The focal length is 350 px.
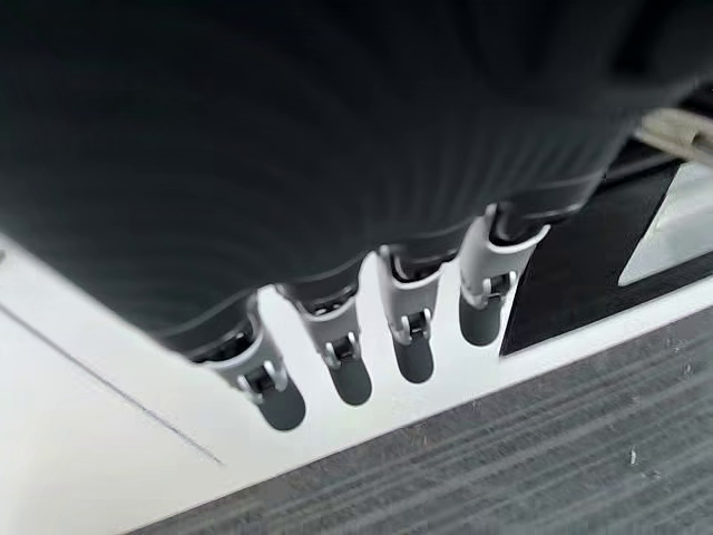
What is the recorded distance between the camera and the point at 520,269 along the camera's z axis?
10.7 cm

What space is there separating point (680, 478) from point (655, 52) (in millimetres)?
695

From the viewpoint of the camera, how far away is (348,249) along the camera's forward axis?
0.216 ft

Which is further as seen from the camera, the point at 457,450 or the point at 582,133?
the point at 457,450

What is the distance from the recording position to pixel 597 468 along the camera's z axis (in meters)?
0.516

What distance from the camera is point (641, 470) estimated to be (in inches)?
20.18

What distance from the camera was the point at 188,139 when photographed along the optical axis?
45 mm

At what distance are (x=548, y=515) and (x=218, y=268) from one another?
1.999 feet

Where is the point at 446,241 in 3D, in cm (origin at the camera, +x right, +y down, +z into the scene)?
(2.0, -1.2, 8.6)

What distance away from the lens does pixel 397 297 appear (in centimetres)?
11.3

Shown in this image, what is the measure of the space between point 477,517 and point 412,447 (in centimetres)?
12.4

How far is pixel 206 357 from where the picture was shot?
0.265ft

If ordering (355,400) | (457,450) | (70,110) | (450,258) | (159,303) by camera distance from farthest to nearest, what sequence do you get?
1. (457,450)
2. (355,400)
3. (450,258)
4. (159,303)
5. (70,110)

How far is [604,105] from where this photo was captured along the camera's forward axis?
0.176ft

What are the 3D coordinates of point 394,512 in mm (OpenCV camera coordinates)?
(42, 319, 503)

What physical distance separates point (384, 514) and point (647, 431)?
0.418m

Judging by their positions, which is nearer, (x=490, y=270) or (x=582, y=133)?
(x=582, y=133)

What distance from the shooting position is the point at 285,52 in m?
0.042

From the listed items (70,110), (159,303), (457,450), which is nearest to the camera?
(70,110)

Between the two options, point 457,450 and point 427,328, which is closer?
point 427,328

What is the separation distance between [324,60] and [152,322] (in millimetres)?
54

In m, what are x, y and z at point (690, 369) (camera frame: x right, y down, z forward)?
(0.530, 0.129, 0.569)

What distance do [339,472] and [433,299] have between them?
49.2cm
